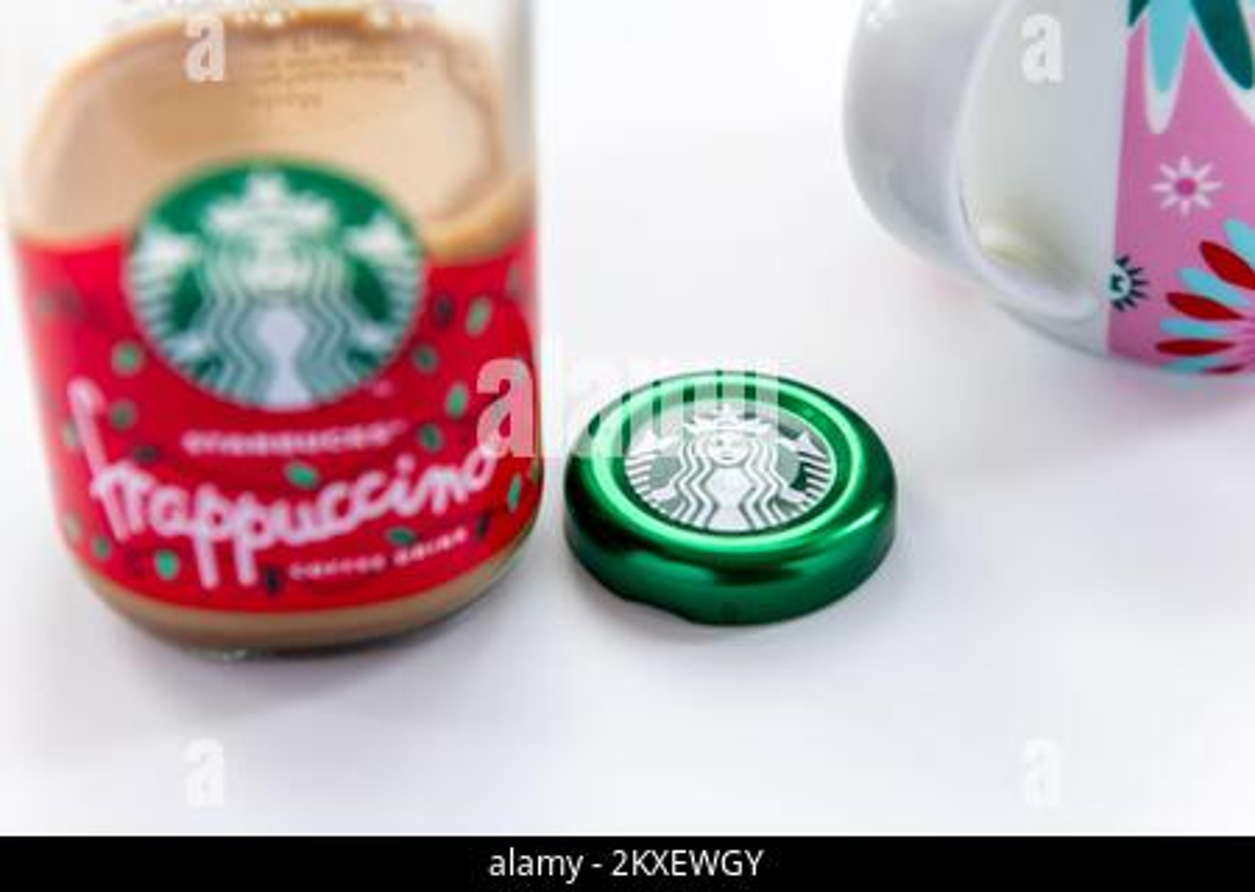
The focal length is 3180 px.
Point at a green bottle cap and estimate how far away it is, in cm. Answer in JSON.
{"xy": [732, 497], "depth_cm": 42.4}
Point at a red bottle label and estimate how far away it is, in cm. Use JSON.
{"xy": [285, 400], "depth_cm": 37.9}
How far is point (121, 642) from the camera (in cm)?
41.6
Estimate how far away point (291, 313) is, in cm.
37.6
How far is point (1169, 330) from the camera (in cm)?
45.3
